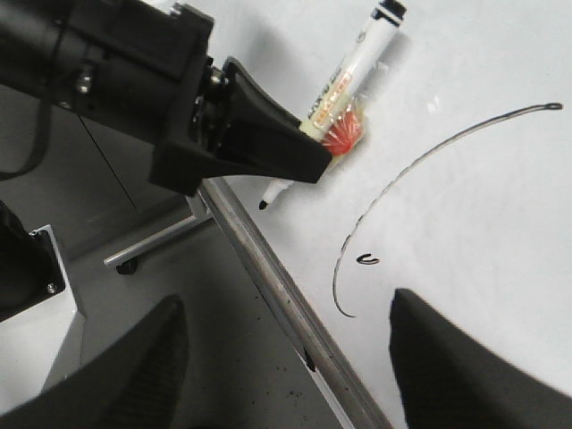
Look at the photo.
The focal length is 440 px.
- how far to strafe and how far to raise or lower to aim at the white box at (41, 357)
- Jog 219 millimetres left and 194 millimetres down.
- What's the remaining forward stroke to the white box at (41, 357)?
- 226 millimetres.
